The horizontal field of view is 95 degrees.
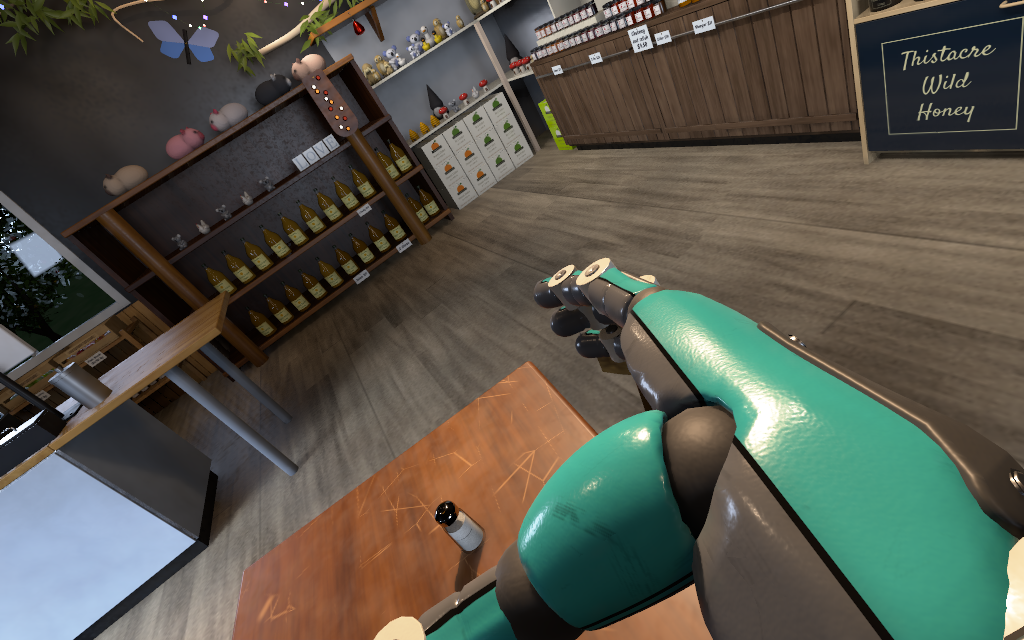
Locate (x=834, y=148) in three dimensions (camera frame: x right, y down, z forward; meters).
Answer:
(1.598, -0.850, 2.340)

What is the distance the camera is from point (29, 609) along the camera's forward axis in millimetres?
2080

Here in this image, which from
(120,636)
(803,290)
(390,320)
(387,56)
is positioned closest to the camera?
(803,290)

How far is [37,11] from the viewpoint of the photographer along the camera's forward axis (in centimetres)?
321.5

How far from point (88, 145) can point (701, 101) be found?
4.58m

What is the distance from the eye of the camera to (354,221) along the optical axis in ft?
15.73

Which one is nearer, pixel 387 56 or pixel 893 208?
pixel 893 208

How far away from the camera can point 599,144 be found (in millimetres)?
3910

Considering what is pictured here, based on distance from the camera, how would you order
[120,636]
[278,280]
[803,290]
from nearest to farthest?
[803,290] → [120,636] → [278,280]

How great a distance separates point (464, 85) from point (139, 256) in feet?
10.87

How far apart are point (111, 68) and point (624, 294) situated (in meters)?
5.16

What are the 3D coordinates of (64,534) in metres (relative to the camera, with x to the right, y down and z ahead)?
(-1.950, 0.935, 2.058)

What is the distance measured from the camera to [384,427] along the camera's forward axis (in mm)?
2412

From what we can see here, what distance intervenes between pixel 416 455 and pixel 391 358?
2.14 metres

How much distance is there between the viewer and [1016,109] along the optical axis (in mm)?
1604

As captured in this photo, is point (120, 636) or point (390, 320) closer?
point (120, 636)

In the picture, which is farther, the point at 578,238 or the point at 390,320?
the point at 390,320

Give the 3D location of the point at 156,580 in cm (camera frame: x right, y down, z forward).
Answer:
(-173.5, 127.1, 230.4)

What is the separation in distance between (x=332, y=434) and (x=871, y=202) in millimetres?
2782

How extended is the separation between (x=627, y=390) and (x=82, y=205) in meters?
4.59

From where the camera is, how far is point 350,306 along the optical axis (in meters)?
4.11

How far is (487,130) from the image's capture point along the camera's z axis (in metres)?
4.60

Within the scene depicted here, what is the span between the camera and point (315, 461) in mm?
2487
